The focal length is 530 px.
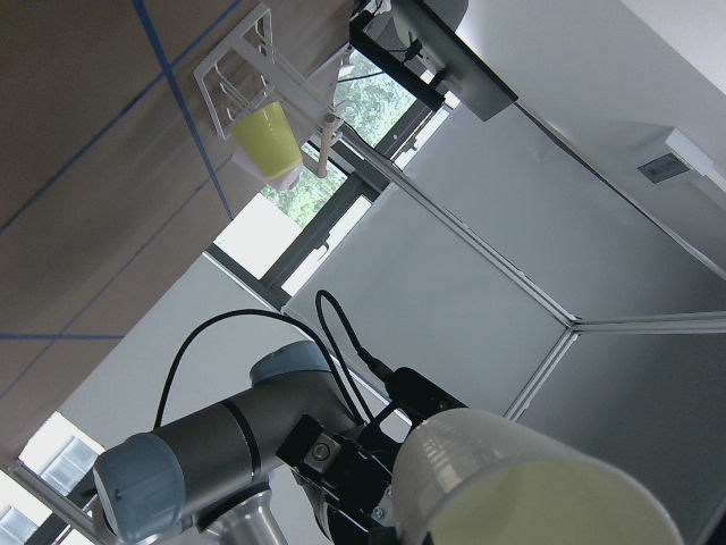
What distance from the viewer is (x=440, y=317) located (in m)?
2.76

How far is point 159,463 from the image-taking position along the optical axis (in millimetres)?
432

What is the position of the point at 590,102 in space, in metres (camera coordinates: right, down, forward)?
(1.120, -0.854, 2.604)

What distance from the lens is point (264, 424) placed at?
1.578 feet

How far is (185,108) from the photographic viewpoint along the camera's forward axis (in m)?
0.71

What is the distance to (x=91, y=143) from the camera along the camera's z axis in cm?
58.3

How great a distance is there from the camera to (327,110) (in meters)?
0.67

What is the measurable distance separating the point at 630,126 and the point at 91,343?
250.6cm

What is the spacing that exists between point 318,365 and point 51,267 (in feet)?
1.38

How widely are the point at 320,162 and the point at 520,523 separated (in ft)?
2.30

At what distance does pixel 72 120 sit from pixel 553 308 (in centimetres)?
127.9

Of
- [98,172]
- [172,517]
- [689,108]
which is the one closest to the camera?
[172,517]

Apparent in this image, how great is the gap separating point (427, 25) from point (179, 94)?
1.794ft

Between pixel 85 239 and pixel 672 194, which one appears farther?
pixel 672 194

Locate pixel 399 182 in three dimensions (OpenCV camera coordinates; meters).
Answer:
(0.100, -0.257, 1.454)

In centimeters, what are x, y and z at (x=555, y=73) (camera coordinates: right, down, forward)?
(94.6, -99.8, 260.2)

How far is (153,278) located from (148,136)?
0.54 meters

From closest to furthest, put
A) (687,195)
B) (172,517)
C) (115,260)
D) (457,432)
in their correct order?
(457,432) < (172,517) < (115,260) < (687,195)

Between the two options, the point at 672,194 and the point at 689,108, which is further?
the point at 672,194

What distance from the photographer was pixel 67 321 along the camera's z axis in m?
0.90

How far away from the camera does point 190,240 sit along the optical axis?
1177 mm

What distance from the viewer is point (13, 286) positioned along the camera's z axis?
65.8cm

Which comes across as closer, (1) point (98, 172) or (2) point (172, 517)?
(2) point (172, 517)
